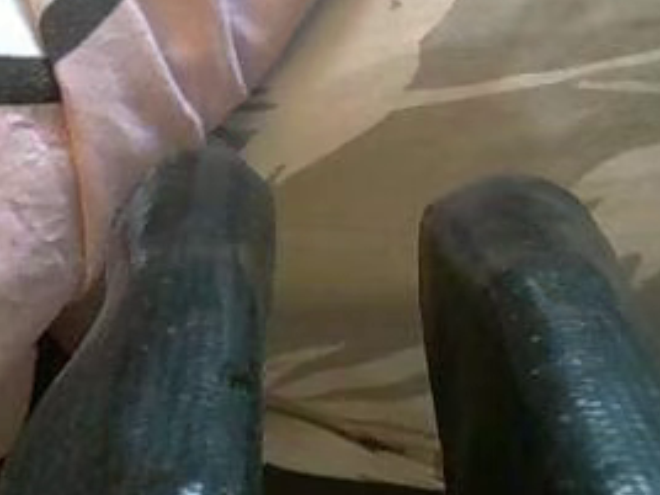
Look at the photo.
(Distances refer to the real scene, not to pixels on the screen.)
A straight line from the spot at (178, 365) to the spot at (30, 225) would be 0.148 m long.
The spot at (602, 23) has a depth from the camera of 0.243 m.
Of the spot at (587, 87) and the spot at (604, 296), nearest the camera position is the spot at (604, 296).
